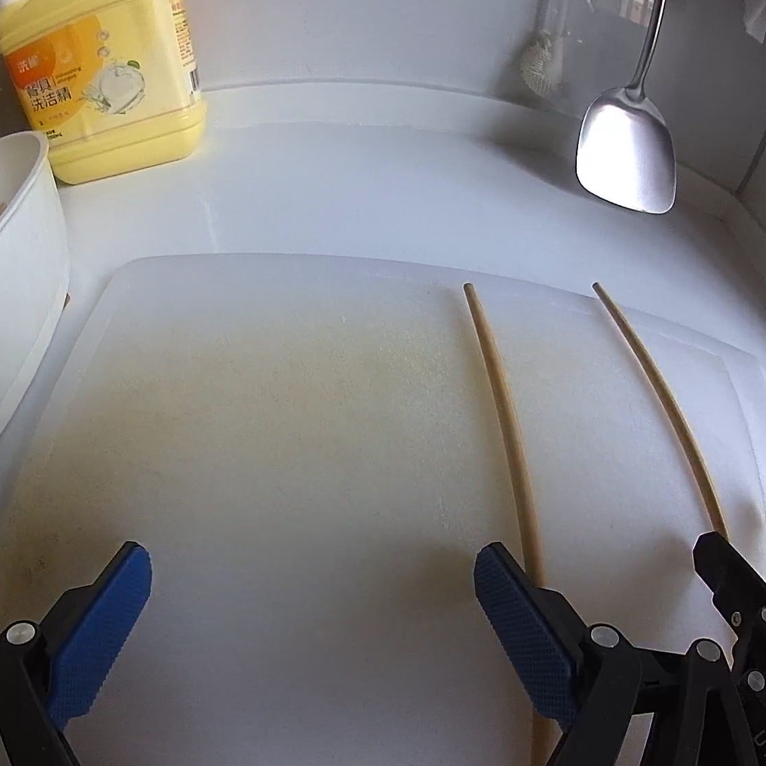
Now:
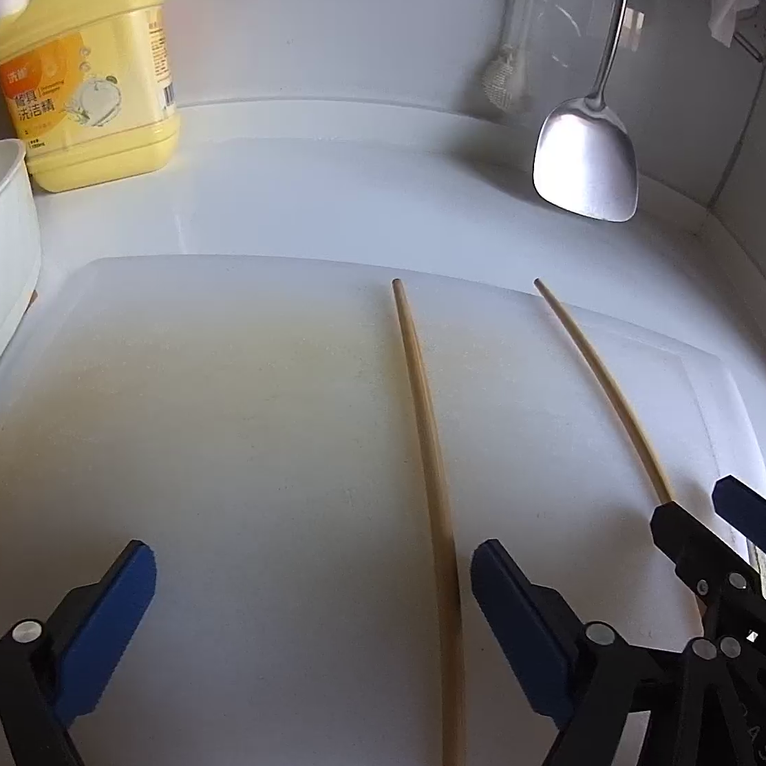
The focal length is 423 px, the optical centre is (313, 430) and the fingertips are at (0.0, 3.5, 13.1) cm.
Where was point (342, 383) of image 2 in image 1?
[424, 398]
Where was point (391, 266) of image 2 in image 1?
[451, 265]
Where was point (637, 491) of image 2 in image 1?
[689, 498]
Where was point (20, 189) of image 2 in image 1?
[45, 187]
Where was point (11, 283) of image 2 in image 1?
[42, 292]
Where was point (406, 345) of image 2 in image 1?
[485, 354]
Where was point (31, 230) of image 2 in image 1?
[58, 230]
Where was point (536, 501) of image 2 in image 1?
[606, 512]
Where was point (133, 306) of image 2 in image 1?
[183, 313]
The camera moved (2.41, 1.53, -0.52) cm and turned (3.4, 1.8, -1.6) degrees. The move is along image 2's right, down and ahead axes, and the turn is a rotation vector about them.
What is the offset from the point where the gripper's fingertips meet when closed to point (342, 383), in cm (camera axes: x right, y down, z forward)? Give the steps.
Same point in image 1: (424, 398)
Lens distortion: small
With the camera's turn undone = (424, 398) rotated by (-3.4, -1.8, 1.6) degrees = (410, 426)
Shift in x = 410 − 342 = 68 px
Pixels from centre = 410 − 313 = 97 px
Depth = (focal length × move right − pixels from centre × move ahead) ÷ shift = (423 × 2.41 − 97 × (-0.52)) ÷ 68 = (1019.43 − (-50.44)) ÷ 68 = 1069.87 ÷ 68 = 15.7 cm
Right of the camera = (x − centre x) × depth ÷ focal length = (342 − 313) × 15.7 ÷ 423 = 1.1 cm
Down from the camera = (y − centre y) × depth ÷ focal length = (383 − 430) × 15.7 ÷ 423 = -1.7 cm
From the fingertips = (right, down, depth) − fingertips = (1.1, -1.7, 15.7) − (0.0, 3.5, 13.1) = (1.1, -5.2, 2.6) cm
Is that point where the fingertips would close? no
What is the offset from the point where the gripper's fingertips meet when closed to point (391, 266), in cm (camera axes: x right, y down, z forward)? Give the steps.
Same point in image 1: (451, 265)
Lens distortion: too large to triangulate
Depth ≈ 20.2 cm
Right of the camera ≈ 4.0 cm
Down from the camera ≈ -8.4 cm
From the fingertips = (right, down, depth) − fingertips = (4.0, -8.4, 20.2) − (0.0, 3.5, 13.1) = (4.0, -11.9, 7.1) cm
Is that point where the fingertips would close? no
